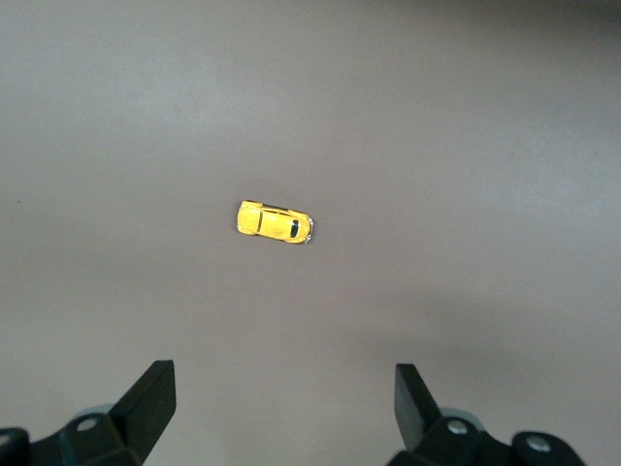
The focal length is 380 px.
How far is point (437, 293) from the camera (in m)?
0.57
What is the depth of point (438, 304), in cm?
57.0
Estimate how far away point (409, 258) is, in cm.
56.2
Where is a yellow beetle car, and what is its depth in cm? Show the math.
Position in the image: (287, 225)
Edge pixels: (238, 215), (312, 232)
Size in the image = √((312 − 238)² + (232 − 215)²) = 76 px
Actual size ≈ 10.9 cm
Depth = focal length × actual size ÷ size in the image = 380 × 10.9 ÷ 76 = 54.5 cm
